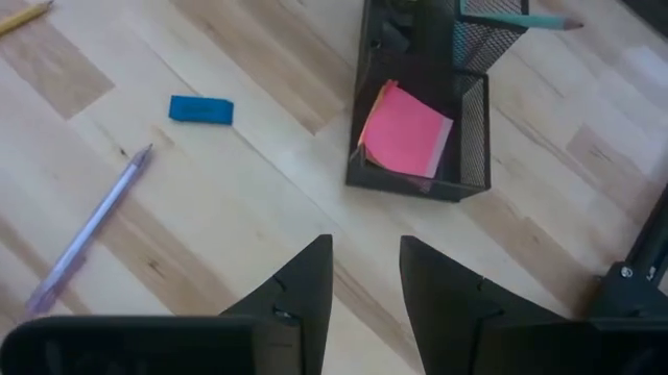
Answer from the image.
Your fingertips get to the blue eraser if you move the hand 13.1 centimetres to the left, 2.0 centimetres up and 19.1 centimetres forward.
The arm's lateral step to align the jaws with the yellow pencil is 27.1 centimetres to the left.
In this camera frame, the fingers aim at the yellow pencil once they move up.
